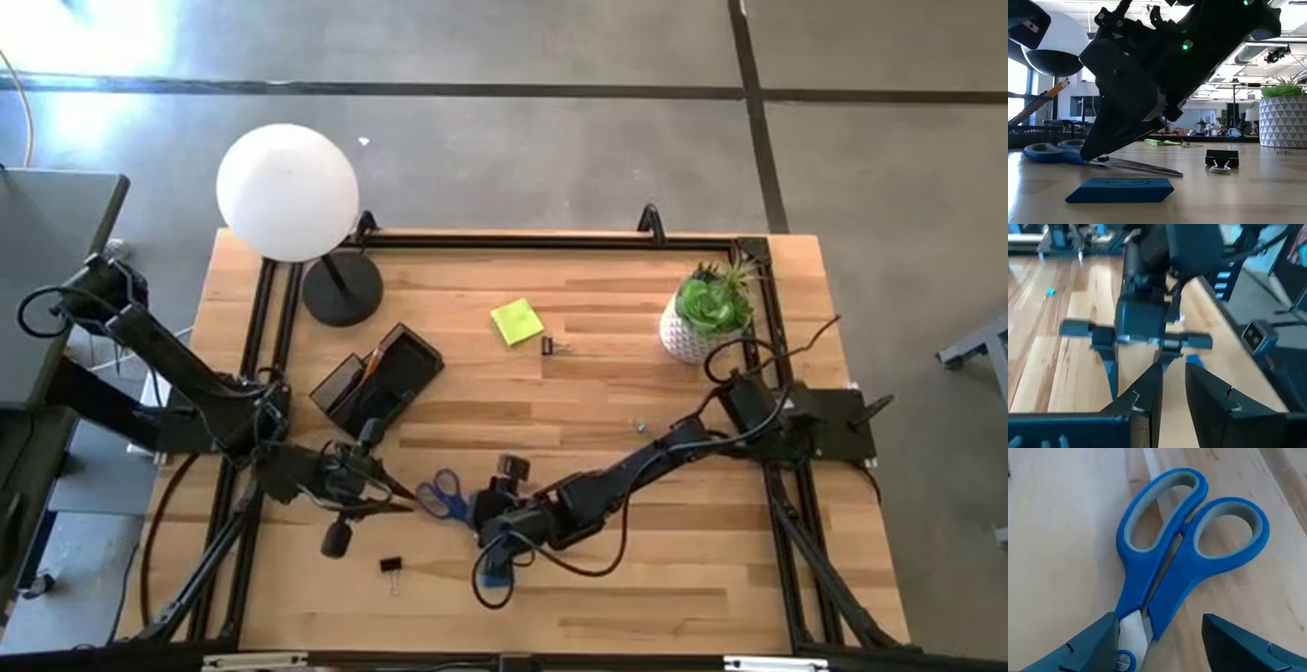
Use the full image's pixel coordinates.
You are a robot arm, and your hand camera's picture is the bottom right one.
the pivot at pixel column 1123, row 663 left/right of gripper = left
